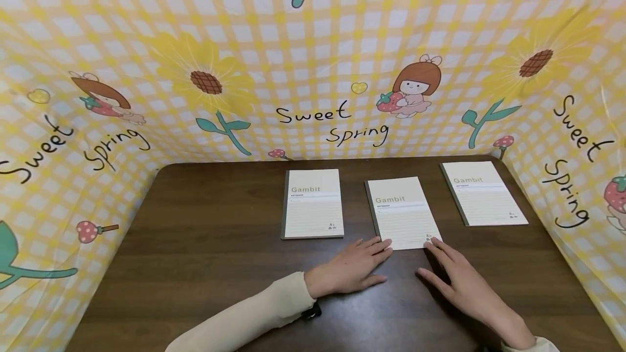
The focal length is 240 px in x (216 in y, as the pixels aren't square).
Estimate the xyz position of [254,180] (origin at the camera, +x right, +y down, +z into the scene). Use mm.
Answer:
(-195, 14, 676)

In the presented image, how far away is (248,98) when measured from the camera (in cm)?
47.5

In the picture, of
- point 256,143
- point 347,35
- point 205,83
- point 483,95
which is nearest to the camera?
point 347,35

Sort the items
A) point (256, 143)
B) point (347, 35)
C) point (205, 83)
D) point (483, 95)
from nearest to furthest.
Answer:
point (347, 35) → point (205, 83) → point (483, 95) → point (256, 143)

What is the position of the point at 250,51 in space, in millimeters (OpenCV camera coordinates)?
(-116, -221, 380)

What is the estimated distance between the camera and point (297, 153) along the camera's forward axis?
0.674 m

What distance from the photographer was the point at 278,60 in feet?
1.296

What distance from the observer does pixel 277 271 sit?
52.4cm

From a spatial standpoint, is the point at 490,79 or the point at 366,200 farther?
the point at 366,200

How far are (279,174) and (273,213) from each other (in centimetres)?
13.7

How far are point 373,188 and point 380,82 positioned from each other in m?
0.292

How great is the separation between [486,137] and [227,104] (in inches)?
25.94

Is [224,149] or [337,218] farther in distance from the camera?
[224,149]

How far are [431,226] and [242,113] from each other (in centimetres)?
52.0

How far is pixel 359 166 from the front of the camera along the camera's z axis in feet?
2.258

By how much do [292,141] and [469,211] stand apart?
47.9 centimetres

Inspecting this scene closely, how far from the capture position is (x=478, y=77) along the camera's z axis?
47.1 cm

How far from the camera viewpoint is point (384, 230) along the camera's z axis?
1.858ft

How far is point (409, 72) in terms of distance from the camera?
1.525 ft

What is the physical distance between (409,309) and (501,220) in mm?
325

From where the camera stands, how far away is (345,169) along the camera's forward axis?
0.671 m

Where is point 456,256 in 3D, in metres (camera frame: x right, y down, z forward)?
(0.263, 0.177, 0.472)

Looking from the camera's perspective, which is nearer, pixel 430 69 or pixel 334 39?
pixel 334 39
